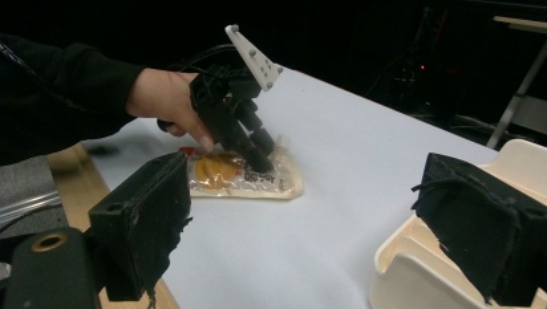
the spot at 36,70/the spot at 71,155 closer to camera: the spot at 36,70
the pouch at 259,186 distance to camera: 333 mm
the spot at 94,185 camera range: 358 mm
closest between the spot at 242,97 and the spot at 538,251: the spot at 538,251
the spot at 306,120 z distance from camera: 510 mm
